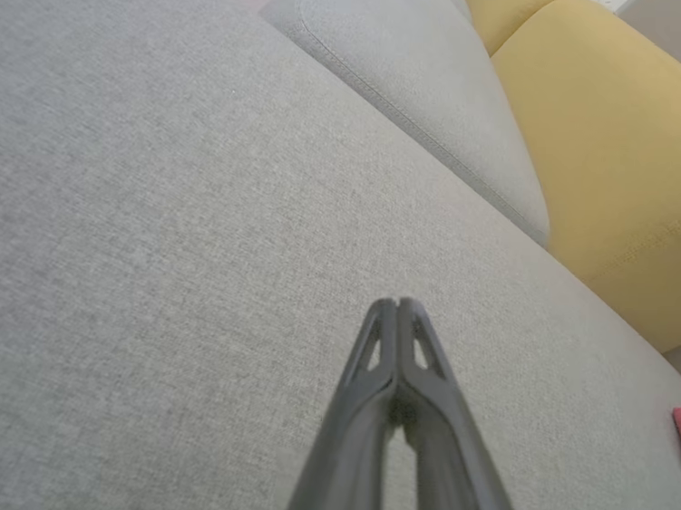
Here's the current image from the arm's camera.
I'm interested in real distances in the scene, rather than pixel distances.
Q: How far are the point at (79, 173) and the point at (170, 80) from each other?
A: approximately 90 mm
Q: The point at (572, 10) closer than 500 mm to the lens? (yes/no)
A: no
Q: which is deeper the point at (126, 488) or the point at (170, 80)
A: the point at (170, 80)
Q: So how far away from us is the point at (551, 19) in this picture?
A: approximately 1270 mm
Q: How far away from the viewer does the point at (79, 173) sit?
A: approximately 183 mm
